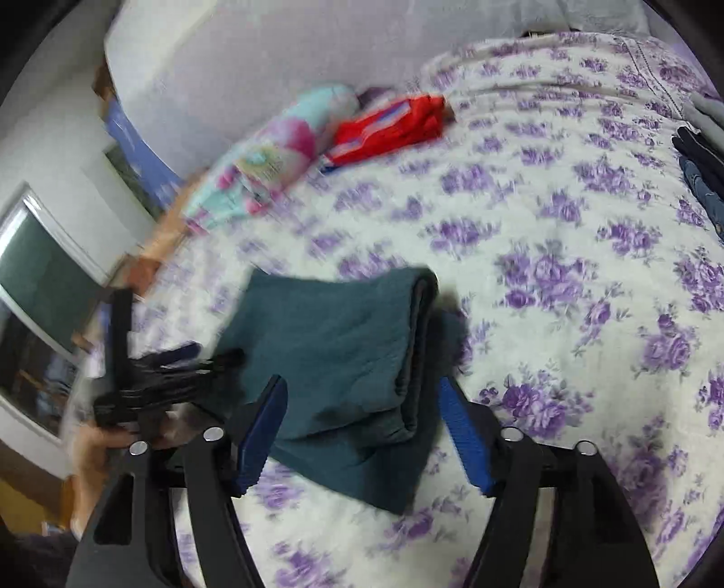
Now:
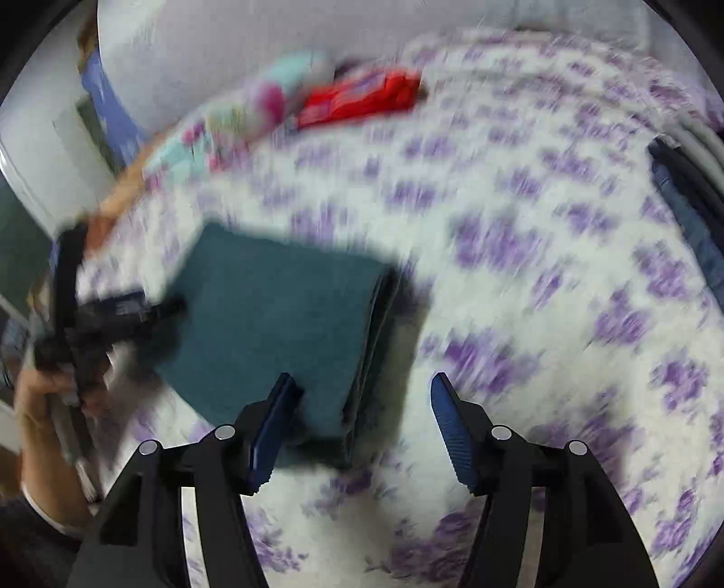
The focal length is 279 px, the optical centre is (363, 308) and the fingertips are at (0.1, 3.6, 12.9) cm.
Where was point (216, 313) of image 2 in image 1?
[272, 357]
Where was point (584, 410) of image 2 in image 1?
[633, 443]
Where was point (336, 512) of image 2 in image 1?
[399, 554]
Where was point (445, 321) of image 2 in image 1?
[500, 366]
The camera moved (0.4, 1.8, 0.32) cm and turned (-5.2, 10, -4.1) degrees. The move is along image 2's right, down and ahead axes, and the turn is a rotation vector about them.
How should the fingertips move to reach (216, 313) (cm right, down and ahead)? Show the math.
Match in image 1: (272, 357)
Lens distortion: too large to triangulate
Depth ~ 20.5 cm
Right of the camera ~ -12.0 cm
Down from the camera ~ 0.4 cm
From the fingertips = (right, down, depth) - fingertips = (-12.0, 0.4, 20.5) - (0.1, 3.6, 12.9) = (-12.1, -3.2, 7.6) cm
Between the fingers? no
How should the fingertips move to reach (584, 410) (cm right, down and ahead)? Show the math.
Match in image 1: (633, 443)
Lens distortion: too large to triangulate
Depth ~ 11.0 cm
Right of the camera ~ 12.2 cm
Down from the camera ~ 5.7 cm
From the fingertips = (right, down, depth) - fingertips = (12.2, 5.7, 11.0) - (0.1, 3.6, 12.9) = (12.1, 2.1, -1.9) cm
Between the fingers? no
